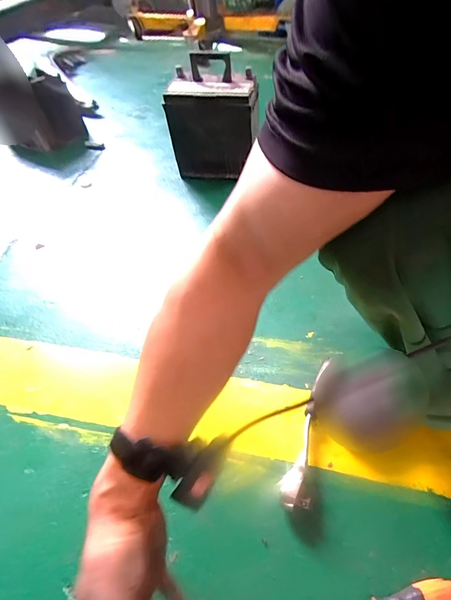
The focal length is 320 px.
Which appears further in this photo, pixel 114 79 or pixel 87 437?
pixel 114 79

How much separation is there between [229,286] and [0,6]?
1935mm

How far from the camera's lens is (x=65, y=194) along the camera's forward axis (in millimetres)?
1039

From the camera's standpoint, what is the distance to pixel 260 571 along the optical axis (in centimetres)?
36.4

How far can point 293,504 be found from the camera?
15.06 inches

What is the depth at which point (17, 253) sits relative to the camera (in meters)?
0.859

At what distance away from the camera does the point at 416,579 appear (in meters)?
0.326

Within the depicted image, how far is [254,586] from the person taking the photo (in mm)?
353

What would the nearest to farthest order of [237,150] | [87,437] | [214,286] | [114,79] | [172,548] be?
1. [214,286]
2. [172,548]
3. [87,437]
4. [237,150]
5. [114,79]

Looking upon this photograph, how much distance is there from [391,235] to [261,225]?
85 mm

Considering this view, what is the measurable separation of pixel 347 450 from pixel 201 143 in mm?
795

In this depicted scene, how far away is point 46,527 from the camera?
434 millimetres

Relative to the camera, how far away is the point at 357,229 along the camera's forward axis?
0.208 metres

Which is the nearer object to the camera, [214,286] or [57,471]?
[214,286]

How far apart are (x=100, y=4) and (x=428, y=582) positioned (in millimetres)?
2826

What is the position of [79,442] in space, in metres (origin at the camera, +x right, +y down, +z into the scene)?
(-0.228, 0.234, 0.515)

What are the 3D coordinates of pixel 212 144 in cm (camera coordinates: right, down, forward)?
(-2.1, -37.3, 91.4)

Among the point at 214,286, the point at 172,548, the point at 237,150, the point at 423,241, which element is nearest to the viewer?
the point at 423,241

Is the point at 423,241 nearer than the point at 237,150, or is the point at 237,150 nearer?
the point at 423,241

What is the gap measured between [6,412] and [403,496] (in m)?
0.647

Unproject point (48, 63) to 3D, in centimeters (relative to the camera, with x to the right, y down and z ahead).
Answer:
(-67.9, -91.0, 160.1)

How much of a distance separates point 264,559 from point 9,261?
32.37 inches

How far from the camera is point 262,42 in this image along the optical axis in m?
1.851
